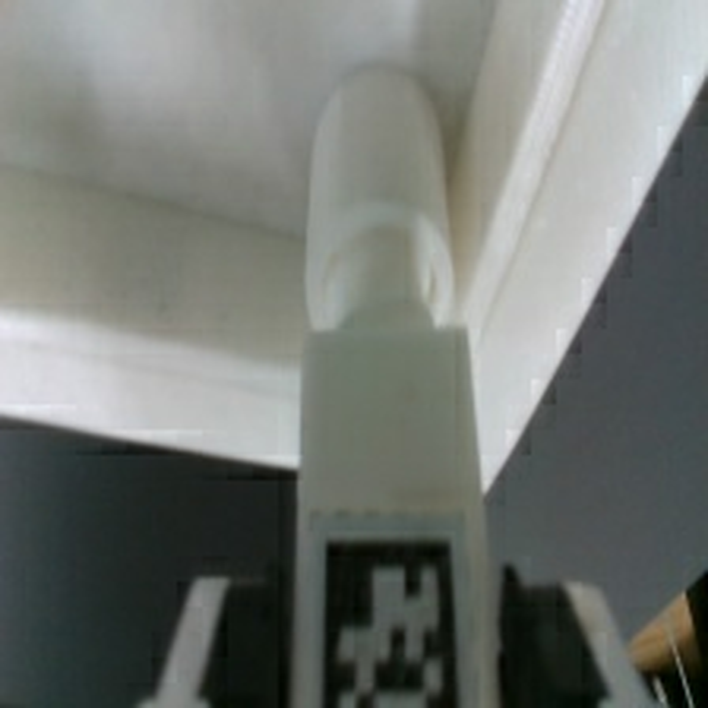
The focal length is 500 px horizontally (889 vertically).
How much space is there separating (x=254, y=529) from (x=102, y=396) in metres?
0.104

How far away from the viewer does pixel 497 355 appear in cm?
12.3

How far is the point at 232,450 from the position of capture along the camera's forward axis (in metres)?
0.142

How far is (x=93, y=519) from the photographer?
220 millimetres

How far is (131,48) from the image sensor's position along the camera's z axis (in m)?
0.113

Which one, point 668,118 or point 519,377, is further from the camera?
point 519,377

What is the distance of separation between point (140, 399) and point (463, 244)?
0.280 ft

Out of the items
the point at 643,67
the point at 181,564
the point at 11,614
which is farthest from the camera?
the point at 11,614

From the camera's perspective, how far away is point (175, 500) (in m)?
0.213

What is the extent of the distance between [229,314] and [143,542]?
136 millimetres

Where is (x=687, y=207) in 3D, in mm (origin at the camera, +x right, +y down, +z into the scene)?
(92, -22, 141)

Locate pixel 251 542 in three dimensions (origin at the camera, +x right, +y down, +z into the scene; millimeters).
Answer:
(-50, 50, 231)

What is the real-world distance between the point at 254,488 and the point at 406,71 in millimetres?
127

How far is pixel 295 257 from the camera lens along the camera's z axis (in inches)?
5.38

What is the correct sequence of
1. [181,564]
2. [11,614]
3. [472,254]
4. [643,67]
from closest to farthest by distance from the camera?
[643,67] < [472,254] < [181,564] < [11,614]

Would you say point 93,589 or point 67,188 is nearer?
point 67,188

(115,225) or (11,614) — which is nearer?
(115,225)

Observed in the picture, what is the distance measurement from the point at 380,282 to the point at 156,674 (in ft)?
0.956

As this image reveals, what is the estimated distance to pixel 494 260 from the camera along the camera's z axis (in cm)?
10.8

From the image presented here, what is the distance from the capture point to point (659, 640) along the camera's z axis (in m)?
1.546

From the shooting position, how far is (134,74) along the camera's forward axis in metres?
0.116

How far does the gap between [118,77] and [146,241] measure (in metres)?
0.023

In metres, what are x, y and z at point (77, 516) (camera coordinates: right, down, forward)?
(-0.123, 0.041, 0.218)
